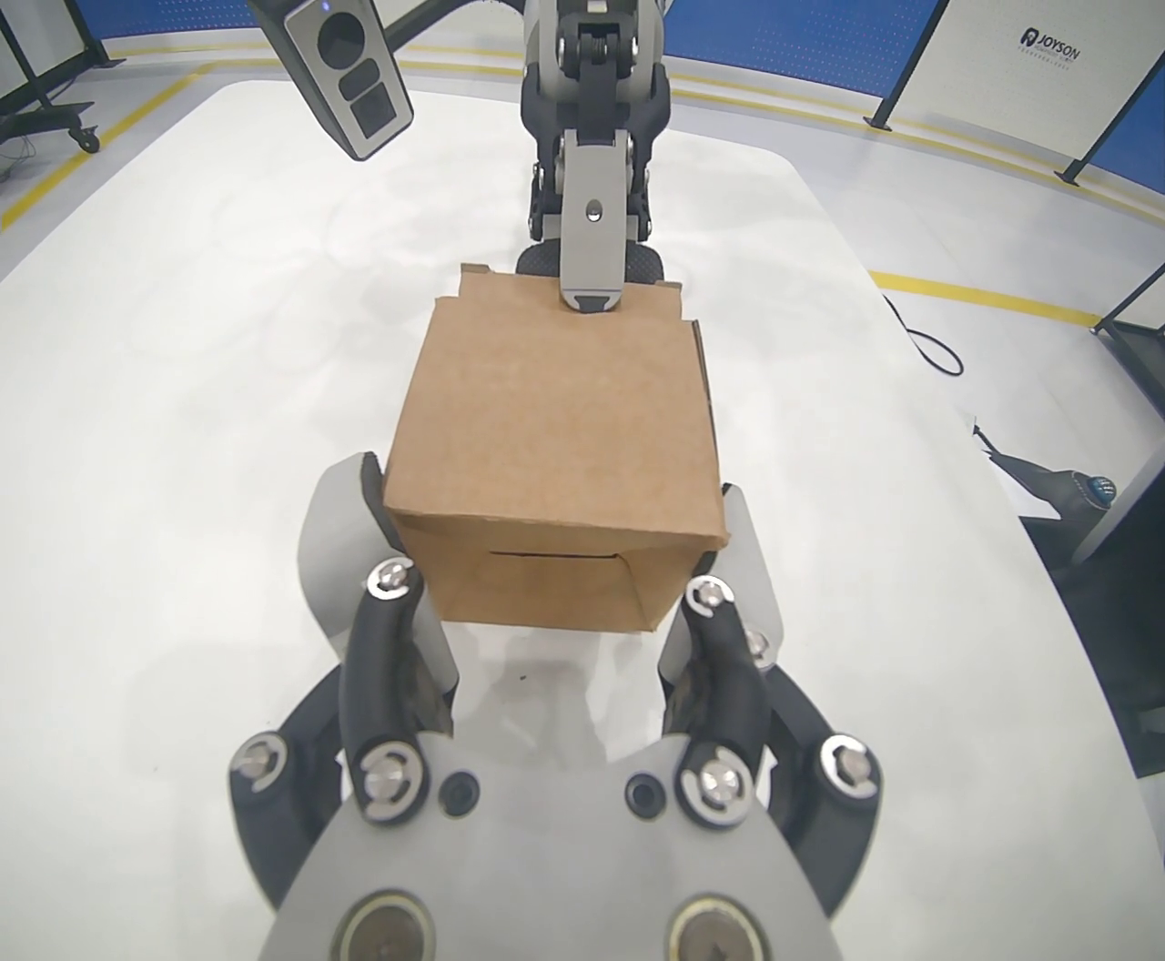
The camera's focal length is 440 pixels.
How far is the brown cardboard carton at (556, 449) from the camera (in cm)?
10.6
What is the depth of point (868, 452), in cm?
23.4
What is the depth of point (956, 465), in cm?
23.8
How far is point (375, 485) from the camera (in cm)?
9.8
